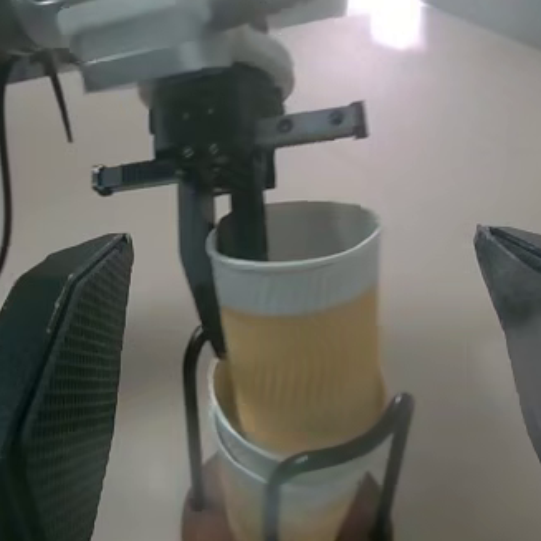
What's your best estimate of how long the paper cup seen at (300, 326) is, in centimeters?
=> 9.3 cm, roughly.
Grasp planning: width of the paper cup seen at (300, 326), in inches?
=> roughly 2.2 in
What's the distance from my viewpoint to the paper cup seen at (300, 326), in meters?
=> That's 0.222 m.
